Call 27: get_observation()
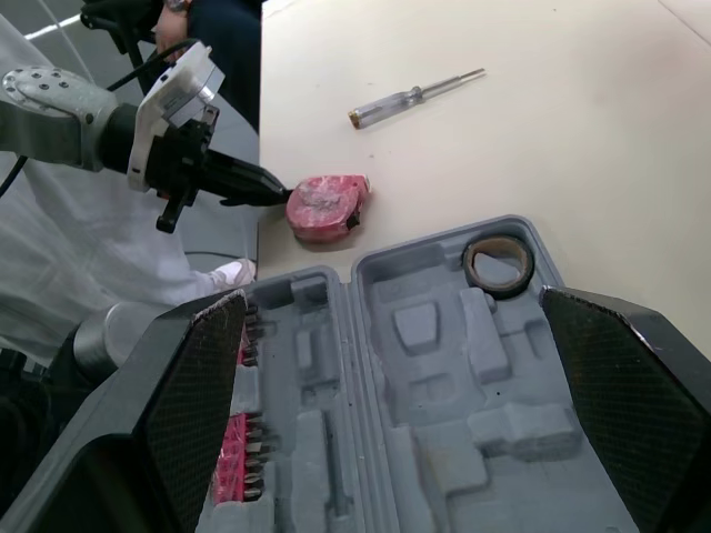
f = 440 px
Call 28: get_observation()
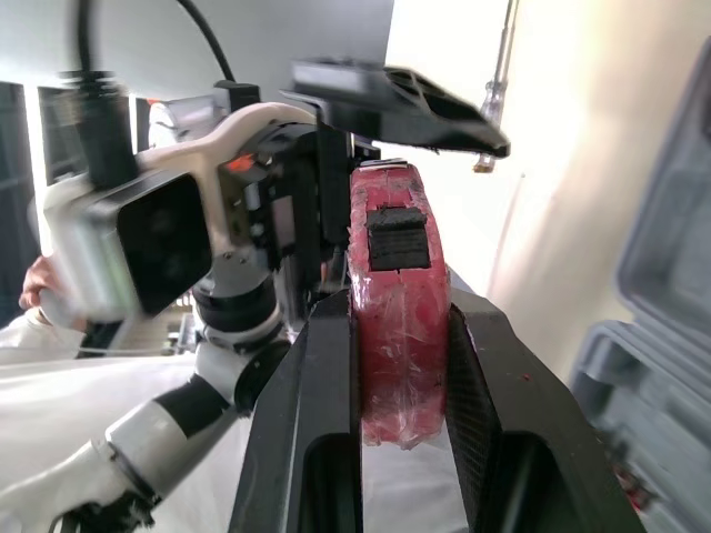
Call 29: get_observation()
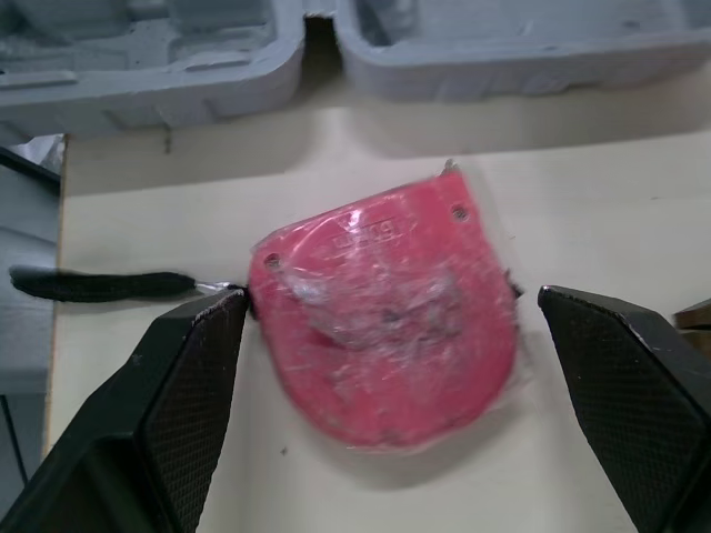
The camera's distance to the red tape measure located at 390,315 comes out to 3.6 inches.
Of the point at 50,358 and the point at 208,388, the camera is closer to the point at 208,388.
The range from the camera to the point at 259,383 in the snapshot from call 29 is 4.0 inches.
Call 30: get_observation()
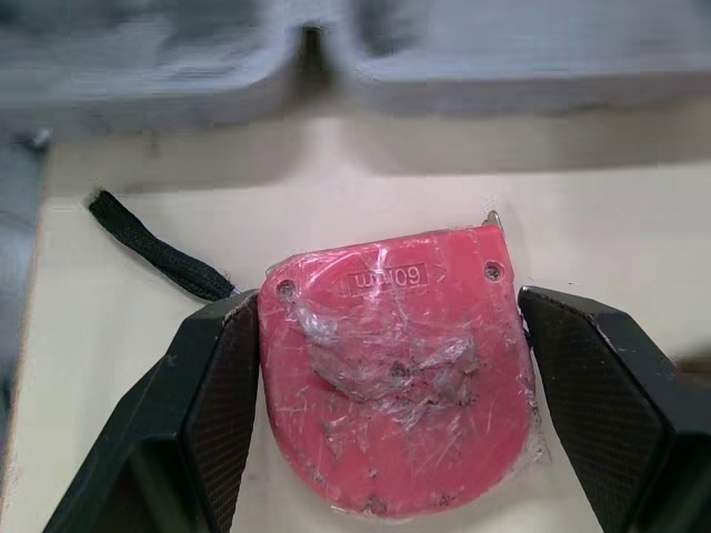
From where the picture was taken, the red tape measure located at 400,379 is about 3.4 inches away.
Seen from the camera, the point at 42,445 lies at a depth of 3.8 inches.
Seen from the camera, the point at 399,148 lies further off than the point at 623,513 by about 1.9 inches.
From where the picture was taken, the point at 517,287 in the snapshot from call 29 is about 4.3 inches away.
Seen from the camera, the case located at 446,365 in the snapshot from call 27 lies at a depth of 9.9 inches.
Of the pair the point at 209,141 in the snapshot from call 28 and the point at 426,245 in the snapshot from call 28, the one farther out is the point at 209,141 in the snapshot from call 28.
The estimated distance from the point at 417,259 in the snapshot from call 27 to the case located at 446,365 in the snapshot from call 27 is 3.0 inches.
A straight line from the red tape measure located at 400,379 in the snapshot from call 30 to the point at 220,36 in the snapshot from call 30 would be 3.9 inches long.
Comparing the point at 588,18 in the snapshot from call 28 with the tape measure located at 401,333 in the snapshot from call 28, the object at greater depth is the point at 588,18 in the snapshot from call 28.
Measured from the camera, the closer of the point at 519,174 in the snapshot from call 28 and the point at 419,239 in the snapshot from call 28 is the point at 419,239 in the snapshot from call 28.
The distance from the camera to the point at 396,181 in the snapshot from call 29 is 4.6 inches.
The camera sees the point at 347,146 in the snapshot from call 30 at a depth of 4.5 inches.
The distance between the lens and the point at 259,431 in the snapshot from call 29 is 3.9 inches.
